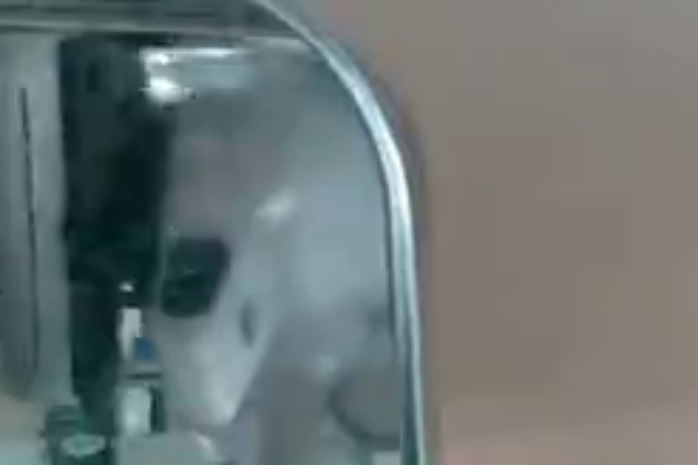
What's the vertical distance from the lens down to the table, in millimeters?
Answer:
421
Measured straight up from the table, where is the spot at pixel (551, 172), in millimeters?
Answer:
0
